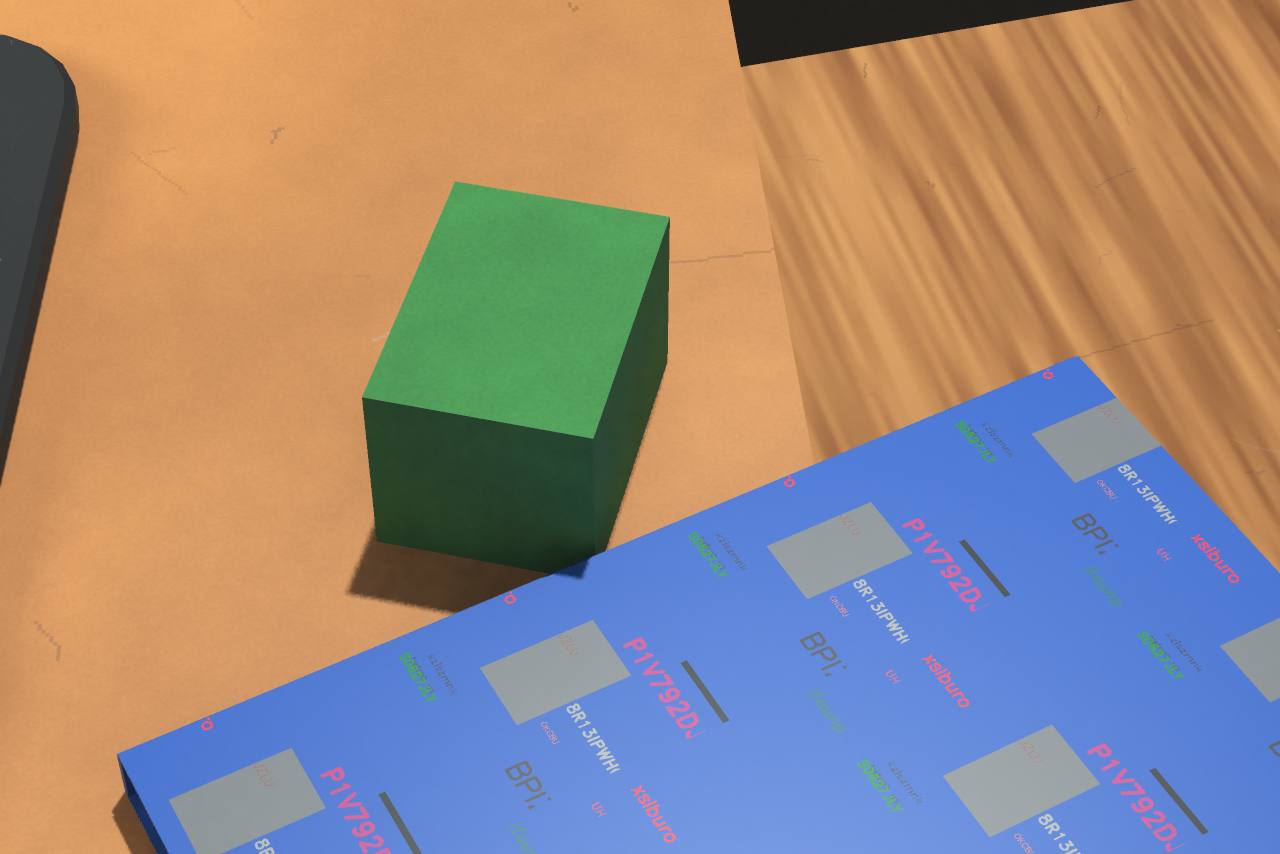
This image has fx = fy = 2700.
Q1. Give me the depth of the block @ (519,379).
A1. I'd estimate 47.4 centimeters.

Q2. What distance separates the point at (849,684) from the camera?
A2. Around 46.2 centimeters.

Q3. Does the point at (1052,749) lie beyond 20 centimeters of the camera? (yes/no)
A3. yes

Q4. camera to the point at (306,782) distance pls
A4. Maybe 44.8 centimeters.

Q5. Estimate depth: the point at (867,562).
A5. It's 48.1 centimeters away.

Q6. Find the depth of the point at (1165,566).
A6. Maybe 48.0 centimeters.

